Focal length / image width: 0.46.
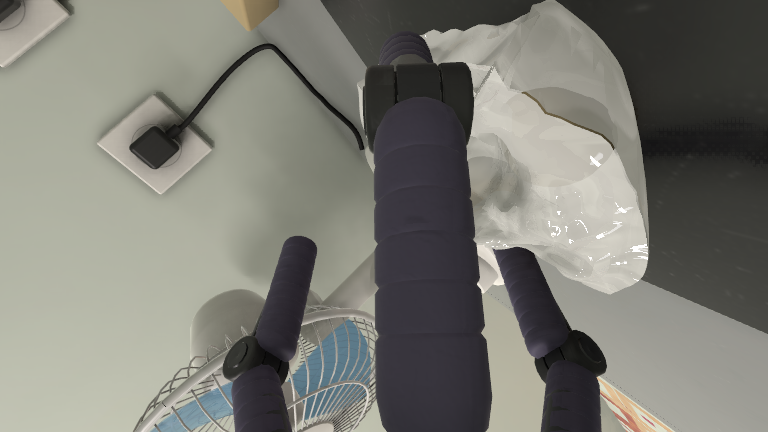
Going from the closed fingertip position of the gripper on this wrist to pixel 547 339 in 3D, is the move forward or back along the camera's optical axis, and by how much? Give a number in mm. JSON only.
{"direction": "back", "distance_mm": 20}

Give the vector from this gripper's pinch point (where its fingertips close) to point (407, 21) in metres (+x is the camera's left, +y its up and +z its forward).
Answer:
(-0.001, 0.070, 0.009)

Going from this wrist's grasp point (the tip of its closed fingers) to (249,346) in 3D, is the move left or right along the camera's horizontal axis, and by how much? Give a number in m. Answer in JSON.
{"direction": "left", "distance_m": 0.049}

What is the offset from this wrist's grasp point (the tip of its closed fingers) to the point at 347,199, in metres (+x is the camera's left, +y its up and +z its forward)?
(0.062, 0.021, 0.419)

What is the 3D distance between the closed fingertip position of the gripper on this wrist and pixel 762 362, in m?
0.173

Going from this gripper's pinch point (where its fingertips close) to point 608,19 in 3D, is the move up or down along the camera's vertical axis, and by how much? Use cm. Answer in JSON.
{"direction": "up", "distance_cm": 3.8}

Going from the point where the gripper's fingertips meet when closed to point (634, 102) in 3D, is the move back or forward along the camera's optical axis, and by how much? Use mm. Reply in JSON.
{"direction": "back", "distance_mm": 42}

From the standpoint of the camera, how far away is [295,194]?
517 millimetres

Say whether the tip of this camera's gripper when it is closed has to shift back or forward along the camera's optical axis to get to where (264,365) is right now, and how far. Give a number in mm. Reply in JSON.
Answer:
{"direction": "back", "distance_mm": 19}

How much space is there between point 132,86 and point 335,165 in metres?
0.252

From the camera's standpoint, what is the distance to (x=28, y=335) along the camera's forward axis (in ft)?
1.441

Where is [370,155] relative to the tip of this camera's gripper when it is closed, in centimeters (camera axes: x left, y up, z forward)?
(2.2, 6.0, 25.9)

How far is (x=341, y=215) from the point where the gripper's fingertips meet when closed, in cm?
42.9

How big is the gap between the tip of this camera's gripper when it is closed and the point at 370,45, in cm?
9.6

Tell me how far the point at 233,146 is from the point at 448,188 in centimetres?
47.4

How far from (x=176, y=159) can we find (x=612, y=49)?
467 mm

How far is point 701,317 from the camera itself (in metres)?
0.170

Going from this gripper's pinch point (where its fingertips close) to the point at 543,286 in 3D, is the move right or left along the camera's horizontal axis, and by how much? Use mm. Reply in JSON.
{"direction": "right", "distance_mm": 46}

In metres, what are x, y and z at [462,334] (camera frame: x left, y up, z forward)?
(-0.009, -0.013, 0.041)

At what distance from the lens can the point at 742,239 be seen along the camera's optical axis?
95 millimetres
